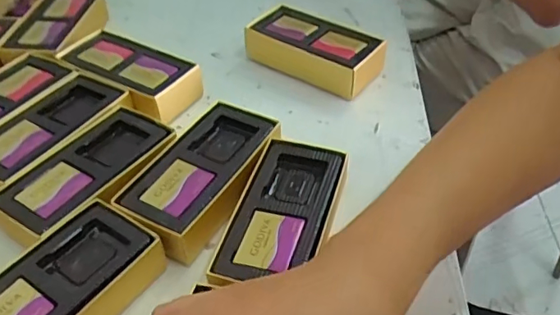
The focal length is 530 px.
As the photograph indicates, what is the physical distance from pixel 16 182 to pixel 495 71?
0.677 metres

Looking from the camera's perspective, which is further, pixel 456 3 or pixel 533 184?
pixel 456 3

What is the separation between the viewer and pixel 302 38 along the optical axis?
1.518 feet

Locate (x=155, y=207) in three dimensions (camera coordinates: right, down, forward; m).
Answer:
(-0.076, 0.031, 0.324)

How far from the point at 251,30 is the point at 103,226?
230mm

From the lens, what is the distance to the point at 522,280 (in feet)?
3.695

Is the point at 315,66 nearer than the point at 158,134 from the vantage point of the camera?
No

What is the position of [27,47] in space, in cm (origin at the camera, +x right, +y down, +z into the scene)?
(-21.9, -9.6, 45.8)

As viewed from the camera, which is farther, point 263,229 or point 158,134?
point 158,134

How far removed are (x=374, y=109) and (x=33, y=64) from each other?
28.6cm

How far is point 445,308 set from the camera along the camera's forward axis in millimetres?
302

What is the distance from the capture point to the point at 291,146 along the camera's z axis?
357mm

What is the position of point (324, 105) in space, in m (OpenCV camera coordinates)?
(0.037, -0.044, 0.440)

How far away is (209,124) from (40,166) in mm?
117

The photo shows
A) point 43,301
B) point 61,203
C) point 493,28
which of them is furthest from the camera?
point 493,28

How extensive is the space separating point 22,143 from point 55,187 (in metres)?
0.058

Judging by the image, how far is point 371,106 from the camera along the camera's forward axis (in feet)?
1.417

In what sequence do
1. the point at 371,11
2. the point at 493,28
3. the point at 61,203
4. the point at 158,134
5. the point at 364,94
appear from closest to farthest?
the point at 61,203, the point at 158,134, the point at 364,94, the point at 371,11, the point at 493,28

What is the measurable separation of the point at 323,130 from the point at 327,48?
0.075 metres

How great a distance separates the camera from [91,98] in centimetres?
40.6

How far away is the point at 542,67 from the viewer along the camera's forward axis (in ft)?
1.007

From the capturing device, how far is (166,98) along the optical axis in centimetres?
40.7

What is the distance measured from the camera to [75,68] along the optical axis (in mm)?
434
